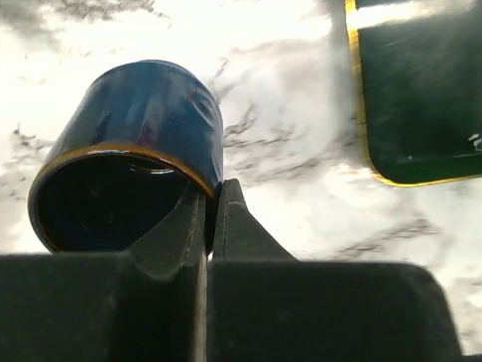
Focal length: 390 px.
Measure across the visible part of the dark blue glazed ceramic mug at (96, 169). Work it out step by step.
Real size ≈ 7.9 cm
Edges: (27, 207), (217, 106)
Size in the image = √((217 − 27)² + (207 − 106)²) = 215 px
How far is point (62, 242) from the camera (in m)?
0.138
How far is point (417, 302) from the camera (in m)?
0.031
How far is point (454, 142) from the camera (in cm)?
27.2
